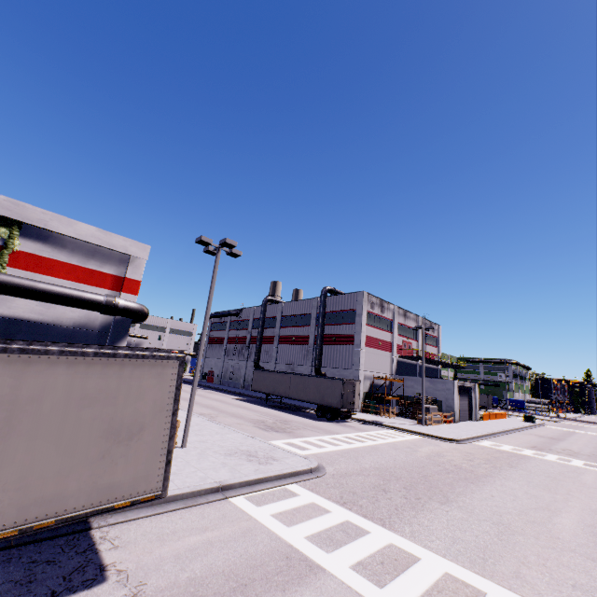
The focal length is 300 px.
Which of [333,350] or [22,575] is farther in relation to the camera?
[333,350]

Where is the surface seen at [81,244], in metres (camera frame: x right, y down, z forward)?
(-12.66, -3.13, 17.42)

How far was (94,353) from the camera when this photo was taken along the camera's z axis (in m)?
5.31

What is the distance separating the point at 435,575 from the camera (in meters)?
6.71

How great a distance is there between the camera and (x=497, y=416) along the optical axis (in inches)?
1843

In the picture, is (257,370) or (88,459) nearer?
(88,459)

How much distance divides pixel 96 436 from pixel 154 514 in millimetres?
4328

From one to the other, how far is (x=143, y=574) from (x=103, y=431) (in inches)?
120

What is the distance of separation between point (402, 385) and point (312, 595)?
37841 mm

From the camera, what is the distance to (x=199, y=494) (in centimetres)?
920

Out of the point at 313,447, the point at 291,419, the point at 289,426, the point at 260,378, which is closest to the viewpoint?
the point at 313,447

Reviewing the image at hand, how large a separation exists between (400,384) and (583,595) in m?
35.3

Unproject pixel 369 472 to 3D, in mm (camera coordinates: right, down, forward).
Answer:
(3268, 7968, 13672)

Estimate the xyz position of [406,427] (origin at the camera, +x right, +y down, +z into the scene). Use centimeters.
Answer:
(980, 1175, 2714)

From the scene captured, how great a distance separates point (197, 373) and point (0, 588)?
923 centimetres

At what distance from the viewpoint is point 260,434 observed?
1922 centimetres

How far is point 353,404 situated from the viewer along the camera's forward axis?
1101 inches

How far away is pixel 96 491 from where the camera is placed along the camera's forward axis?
513 centimetres

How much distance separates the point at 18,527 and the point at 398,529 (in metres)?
8.84

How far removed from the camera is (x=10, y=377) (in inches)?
179

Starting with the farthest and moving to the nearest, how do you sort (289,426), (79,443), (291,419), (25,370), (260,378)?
(260,378) → (291,419) → (289,426) → (79,443) → (25,370)

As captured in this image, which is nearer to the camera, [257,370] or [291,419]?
[291,419]

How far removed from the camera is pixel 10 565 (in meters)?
5.62
